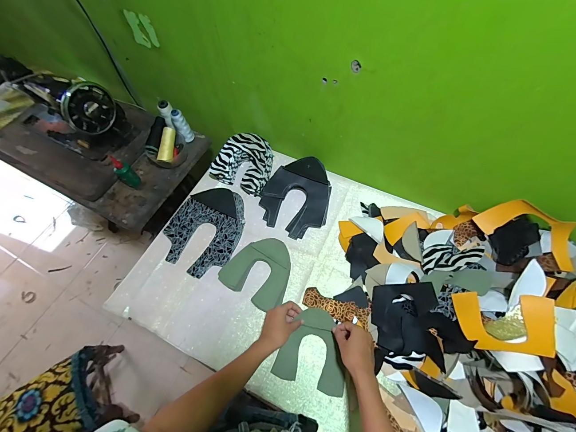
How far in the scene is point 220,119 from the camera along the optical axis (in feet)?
2.735

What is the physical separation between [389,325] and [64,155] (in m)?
1.072

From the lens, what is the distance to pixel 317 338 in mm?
591

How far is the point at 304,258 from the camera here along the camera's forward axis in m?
0.683

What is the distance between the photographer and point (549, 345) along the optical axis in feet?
1.472

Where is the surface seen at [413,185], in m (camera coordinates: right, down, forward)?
(0.331, -0.081, 0.690)

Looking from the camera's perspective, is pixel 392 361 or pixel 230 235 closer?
pixel 392 361

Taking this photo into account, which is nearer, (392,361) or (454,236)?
(392,361)

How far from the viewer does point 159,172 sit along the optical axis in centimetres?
84.4

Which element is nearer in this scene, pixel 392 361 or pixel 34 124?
pixel 392 361

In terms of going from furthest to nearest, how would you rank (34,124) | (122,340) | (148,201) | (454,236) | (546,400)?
(122,340) > (34,124) > (148,201) > (454,236) > (546,400)

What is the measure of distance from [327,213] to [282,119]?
285mm

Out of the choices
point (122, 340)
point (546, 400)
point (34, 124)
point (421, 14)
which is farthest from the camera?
point (122, 340)

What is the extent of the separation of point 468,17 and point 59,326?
1.864 metres

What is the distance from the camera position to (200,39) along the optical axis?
0.624m

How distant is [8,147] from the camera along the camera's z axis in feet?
2.806

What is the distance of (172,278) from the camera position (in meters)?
0.677

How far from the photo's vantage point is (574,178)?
478mm

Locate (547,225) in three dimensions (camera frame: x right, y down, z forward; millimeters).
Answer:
(561, 21, 565)

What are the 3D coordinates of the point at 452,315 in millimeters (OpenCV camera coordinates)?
(354, 215, 562)

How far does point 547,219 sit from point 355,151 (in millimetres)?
433

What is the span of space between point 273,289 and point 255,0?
59.5 centimetres

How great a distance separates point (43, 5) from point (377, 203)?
1.198 meters
